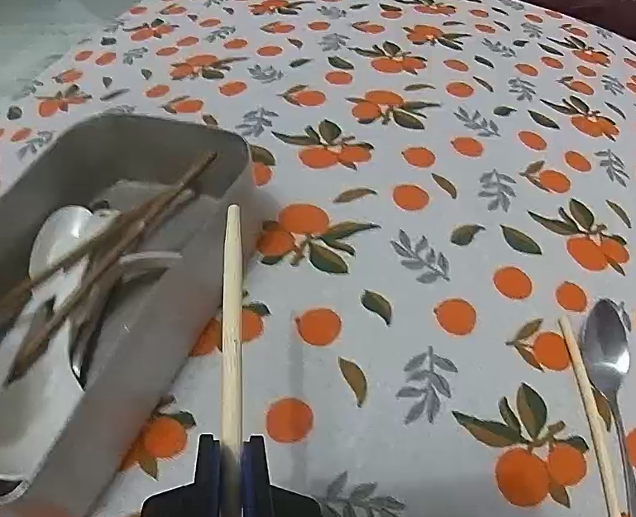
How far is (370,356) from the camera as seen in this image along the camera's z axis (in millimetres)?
230

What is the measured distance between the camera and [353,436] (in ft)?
0.67

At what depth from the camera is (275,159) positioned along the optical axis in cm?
32.1

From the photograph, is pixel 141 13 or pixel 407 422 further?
pixel 141 13

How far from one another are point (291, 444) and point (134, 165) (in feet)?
0.64

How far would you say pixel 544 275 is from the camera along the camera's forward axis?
0.26 meters

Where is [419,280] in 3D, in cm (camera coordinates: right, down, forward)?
(5.2, 1.0, 25.7)

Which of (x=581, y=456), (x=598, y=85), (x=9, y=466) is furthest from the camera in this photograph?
(x=598, y=85)

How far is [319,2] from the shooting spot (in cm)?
49.5

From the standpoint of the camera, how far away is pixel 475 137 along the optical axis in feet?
1.10

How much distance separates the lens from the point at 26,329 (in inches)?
8.46

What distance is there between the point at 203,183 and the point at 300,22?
0.843ft

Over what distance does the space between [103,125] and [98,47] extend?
0.824 feet

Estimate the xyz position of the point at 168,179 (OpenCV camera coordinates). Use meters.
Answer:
(-0.090, -0.049, 0.300)

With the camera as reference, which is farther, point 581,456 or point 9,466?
point 581,456

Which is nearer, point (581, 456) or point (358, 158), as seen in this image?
point (581, 456)

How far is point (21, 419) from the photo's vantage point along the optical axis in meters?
0.19

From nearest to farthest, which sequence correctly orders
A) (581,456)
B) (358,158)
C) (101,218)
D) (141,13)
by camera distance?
1. (581,456)
2. (101,218)
3. (358,158)
4. (141,13)

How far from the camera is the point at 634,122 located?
0.36 meters

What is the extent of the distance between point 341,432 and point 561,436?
0.334ft

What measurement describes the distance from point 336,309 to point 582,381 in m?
0.13

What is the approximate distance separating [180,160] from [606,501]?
28.1 cm

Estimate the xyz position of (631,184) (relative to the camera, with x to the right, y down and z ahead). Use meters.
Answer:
(0.224, -0.059, 0.310)
